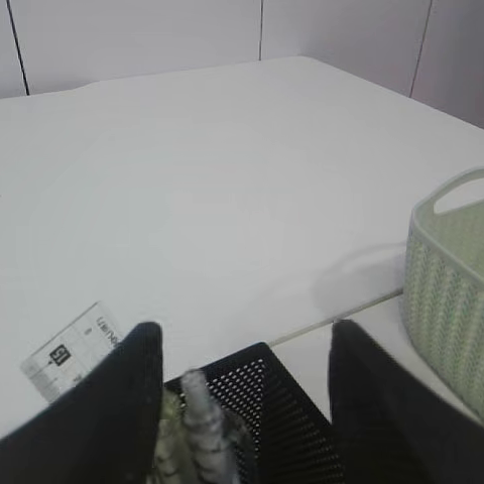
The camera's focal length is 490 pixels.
**Question:** Can you tell me the distance from the gripper's fingers to the pale green perforated plastic basket at (479, 304)?
**Answer:** around 172 millimeters

